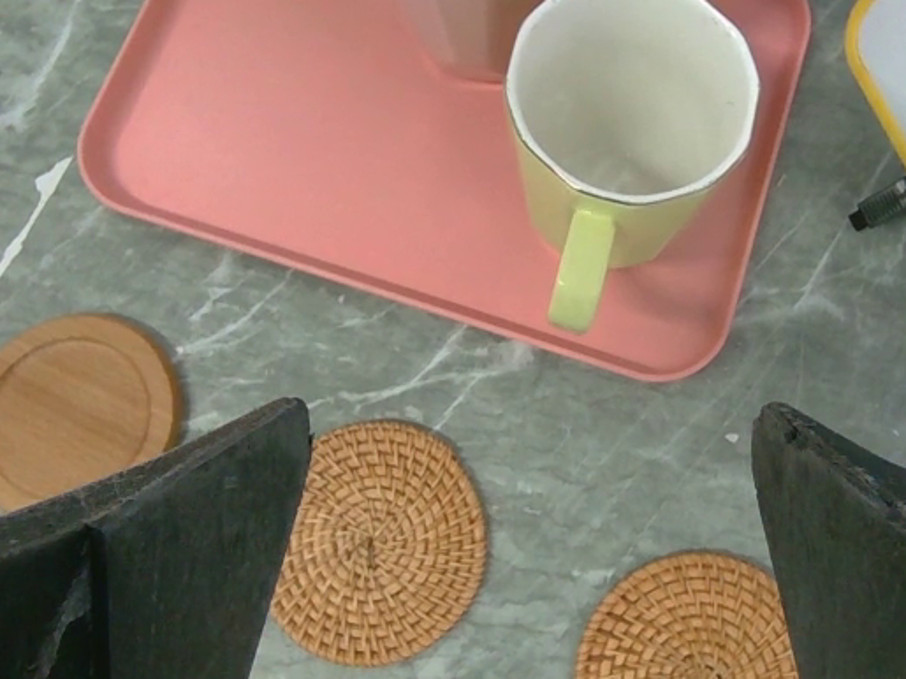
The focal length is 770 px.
Operator: The gripper must shift which way to line up with the pink tray at (284, 138), left or right?
(A) left
(B) right
Robot: A
Operator: If the hand keeps moving straight where it points, how far until the fingertips are level with the pink tray at (284, 138)?
(A) 0.483m
(B) 0.216m
(C) 0.323m
Robot: B
